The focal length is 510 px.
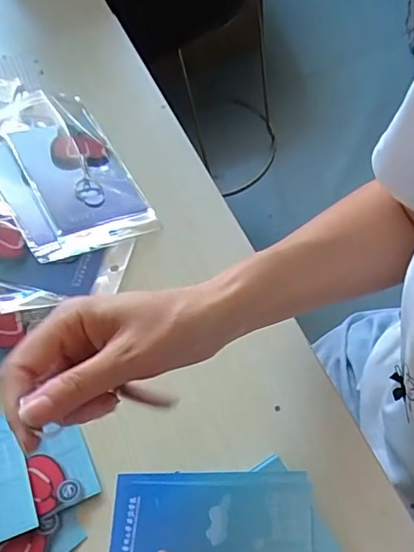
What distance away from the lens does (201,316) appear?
29.8 cm

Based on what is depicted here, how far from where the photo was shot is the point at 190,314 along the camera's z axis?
292mm

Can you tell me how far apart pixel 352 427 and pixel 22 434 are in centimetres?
24.4

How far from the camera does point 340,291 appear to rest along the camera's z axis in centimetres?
38.2

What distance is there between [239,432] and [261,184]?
1253mm

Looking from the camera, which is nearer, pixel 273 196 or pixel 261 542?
pixel 261 542

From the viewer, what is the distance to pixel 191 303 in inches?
11.57

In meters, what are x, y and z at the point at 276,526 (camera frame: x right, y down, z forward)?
(0.046, 0.168, 0.322)

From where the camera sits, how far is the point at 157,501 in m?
0.343

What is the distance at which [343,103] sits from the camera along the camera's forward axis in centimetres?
168.6

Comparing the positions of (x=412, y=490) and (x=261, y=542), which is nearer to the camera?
(x=261, y=542)

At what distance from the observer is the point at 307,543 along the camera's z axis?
0.312 meters

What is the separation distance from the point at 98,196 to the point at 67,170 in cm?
4.4

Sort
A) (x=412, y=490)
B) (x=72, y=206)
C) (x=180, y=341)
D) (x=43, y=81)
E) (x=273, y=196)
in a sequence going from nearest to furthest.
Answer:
(x=180, y=341)
(x=412, y=490)
(x=72, y=206)
(x=43, y=81)
(x=273, y=196)

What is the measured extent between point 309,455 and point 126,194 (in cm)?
29.6

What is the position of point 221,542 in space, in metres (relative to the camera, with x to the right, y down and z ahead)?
(0.009, 0.178, 0.322)

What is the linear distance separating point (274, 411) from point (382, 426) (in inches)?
5.53

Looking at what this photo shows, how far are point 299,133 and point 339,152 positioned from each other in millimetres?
149

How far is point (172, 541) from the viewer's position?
328 mm

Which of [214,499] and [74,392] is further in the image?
[214,499]

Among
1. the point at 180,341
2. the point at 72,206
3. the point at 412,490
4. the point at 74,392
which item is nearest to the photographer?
the point at 74,392

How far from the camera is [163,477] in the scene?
35.2cm

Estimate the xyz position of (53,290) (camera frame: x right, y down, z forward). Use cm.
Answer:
(-12.9, 1.5, 46.4)
